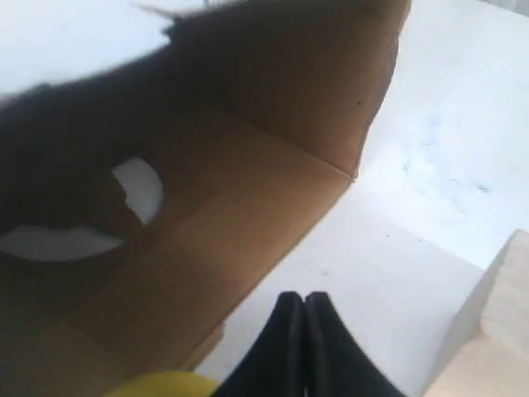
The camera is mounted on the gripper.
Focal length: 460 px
Query: wrist camera: gripper needs up or down to point at the cube @ (x=522, y=345)?
Result: down
Query: If the gripper were to line up with the cube @ (x=522, y=345), would it shift left or right?
Result: right
Query: Along the gripper's pointing direction, would the cube @ (x=522, y=345) lie beyond a 4 cm advance? Return a boolean.
Result: false
